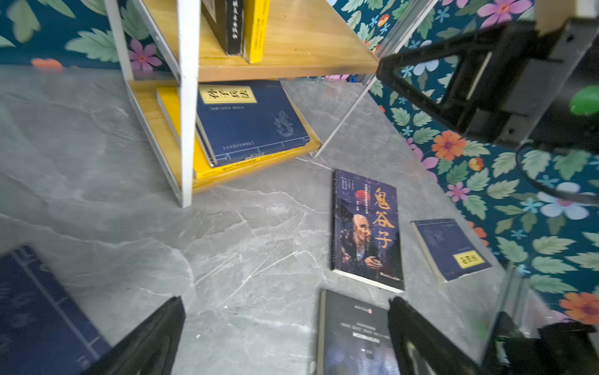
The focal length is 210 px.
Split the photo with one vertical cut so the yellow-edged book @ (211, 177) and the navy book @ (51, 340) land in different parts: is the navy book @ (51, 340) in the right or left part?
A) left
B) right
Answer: A)
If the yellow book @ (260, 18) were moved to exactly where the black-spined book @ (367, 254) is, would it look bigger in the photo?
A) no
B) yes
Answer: A)
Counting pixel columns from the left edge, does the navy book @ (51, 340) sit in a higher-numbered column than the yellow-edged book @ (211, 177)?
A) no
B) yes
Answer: A)
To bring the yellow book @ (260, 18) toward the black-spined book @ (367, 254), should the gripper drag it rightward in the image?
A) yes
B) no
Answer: A)
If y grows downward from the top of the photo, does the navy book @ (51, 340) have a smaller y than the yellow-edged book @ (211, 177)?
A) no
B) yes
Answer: A)
